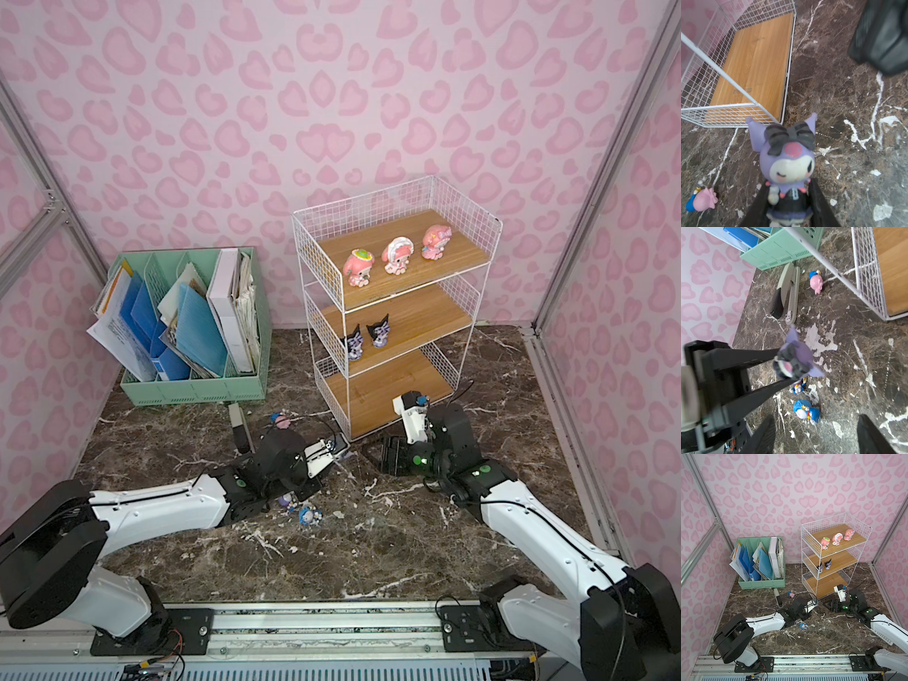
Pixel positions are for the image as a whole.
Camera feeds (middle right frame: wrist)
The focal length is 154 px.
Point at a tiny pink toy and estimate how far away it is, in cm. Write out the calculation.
Location: (816, 282)
Endpoints: (813, 271), (819, 293)
Span in the image = sqrt((819 - 813)**2 + (293 - 271)**2) = 23 px
Real span ~ 5.0 cm
Distance = focal length * real span / span in the image = 154 * 5.0 / 23 = 33.5 cm
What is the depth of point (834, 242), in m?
0.340
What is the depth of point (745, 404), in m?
0.150
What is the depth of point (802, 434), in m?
0.283
